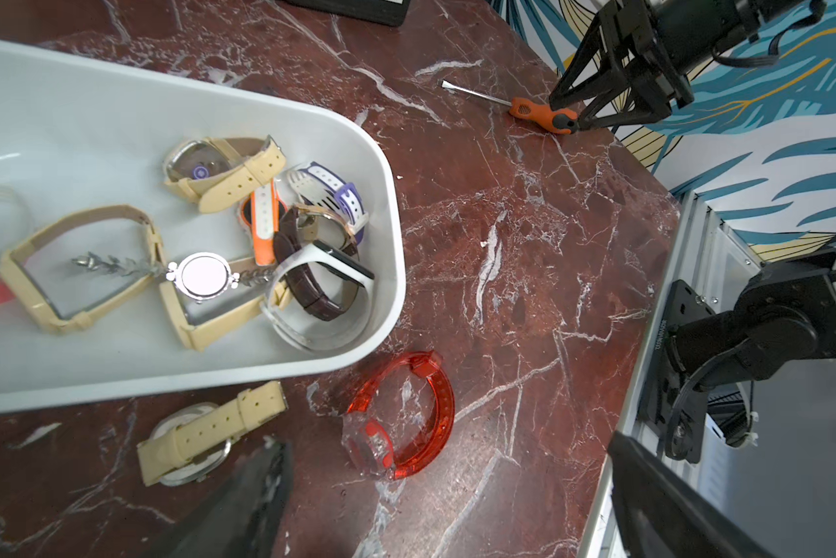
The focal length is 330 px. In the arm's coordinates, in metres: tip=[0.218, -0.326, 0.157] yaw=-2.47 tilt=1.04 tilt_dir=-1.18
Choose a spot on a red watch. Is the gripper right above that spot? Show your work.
Red watch: at (367, 443)
Going straight down, the gripper lands at: (362, 456)
Error right in the picture ~ 0.000 m
Error up in the picture ~ 0.006 m
Picture right, in the arm's axes = (cos(yaw), sin(yaw)) = (cos(-2.47), sin(-2.47)) = (-0.783, -0.622)
Picture up, in the arm's axes = (-sin(yaw), cos(yaw)) = (0.622, -0.783)
Move = error right * picture right + error up * picture up = 0.000 * (-0.783, -0.622) + 0.006 * (0.622, -0.783) = (0.004, -0.005) m
Goal = tip + move = (0.218, -0.326) + (0.004, -0.005) = (0.222, -0.331) m
Distance to move = sqrt(0.004**2 + (-0.005)**2) = 0.006 m
Lined up (within 0.02 m)? 0.006 < 0.02, so yes
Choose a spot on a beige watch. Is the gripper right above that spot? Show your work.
Beige watch: at (249, 168)
Going straight down, the gripper lands at: (362, 456)
Error right in the picture ~ -0.093 m
Error up in the picture ~ 0.142 m
Picture right, in the arm's axes = (cos(yaw), sin(yaw)) = (cos(-2.47), sin(-2.47)) = (-0.783, -0.622)
Picture up, in the arm's axes = (-sin(yaw), cos(yaw)) = (0.622, -0.783)
Move = error right * picture right + error up * picture up = -0.093 * (-0.783, -0.622) + 0.142 * (0.622, -0.783) = (0.161, -0.053) m
Goal = tip + move = (0.218, -0.326) + (0.161, -0.053) = (0.379, -0.379) m
Distance to move = sqrt(0.161**2 + (-0.053)**2) = 0.169 m
Lined up (within 0.02 m)? 0.169 >= 0.02, so no
